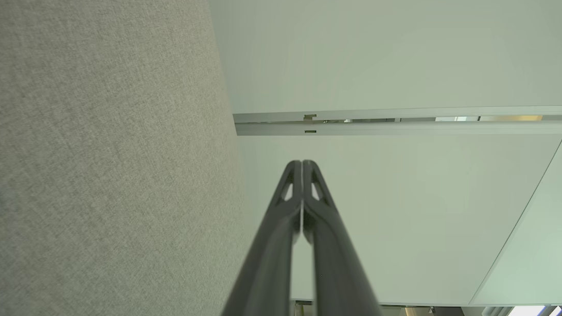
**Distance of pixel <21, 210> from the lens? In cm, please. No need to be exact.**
13 centimeters

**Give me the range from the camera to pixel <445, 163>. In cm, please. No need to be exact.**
76 centimeters

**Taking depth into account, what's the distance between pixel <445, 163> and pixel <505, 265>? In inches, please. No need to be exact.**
27 inches

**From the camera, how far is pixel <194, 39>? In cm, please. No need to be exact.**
30 centimeters

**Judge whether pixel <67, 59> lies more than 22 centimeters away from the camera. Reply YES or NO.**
NO

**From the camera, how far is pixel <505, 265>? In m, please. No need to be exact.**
0.99 meters

